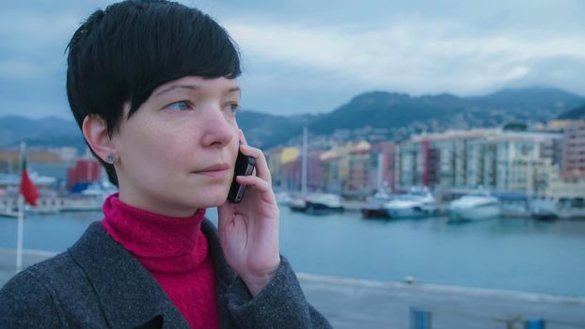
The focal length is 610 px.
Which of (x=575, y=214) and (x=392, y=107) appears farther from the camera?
(x=392, y=107)

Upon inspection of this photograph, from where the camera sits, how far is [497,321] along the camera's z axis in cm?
333

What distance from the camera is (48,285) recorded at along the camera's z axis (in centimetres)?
63

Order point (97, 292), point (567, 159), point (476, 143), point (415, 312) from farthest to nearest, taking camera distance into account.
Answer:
point (476, 143)
point (567, 159)
point (415, 312)
point (97, 292)

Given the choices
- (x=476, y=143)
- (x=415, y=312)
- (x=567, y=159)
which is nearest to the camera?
(x=415, y=312)

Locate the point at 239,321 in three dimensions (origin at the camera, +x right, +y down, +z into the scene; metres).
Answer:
(-0.07, 0.20, 0.76)

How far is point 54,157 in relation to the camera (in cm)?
1391

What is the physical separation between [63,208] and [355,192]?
7.98 metres

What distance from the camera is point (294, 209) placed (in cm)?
1808

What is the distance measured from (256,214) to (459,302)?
4183 mm

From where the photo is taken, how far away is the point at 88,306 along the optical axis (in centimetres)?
65

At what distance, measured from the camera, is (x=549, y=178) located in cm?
1330

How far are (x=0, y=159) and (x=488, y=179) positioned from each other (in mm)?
11088

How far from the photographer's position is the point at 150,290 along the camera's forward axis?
70 centimetres

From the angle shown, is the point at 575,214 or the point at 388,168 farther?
the point at 388,168

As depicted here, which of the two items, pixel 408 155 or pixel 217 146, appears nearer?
pixel 217 146

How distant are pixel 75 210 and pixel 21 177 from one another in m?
8.00

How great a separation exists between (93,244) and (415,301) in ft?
14.1

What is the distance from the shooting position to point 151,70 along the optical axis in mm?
706

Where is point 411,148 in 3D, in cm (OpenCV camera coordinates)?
(338, -47, 1727)

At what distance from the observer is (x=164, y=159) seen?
0.70 m

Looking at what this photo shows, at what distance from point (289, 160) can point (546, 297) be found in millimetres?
9618

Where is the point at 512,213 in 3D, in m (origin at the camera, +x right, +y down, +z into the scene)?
(5.41, 1.22, 14.95)
